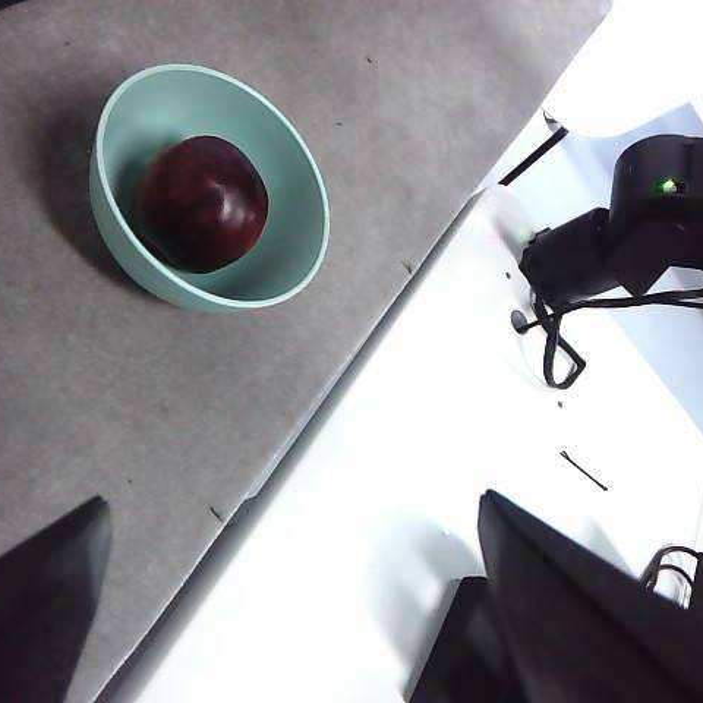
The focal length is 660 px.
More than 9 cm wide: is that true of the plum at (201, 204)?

No

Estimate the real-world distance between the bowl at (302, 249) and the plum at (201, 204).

roughly 6.0 cm

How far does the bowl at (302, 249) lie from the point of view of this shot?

Roughly 33.3 cm from the viewpoint.

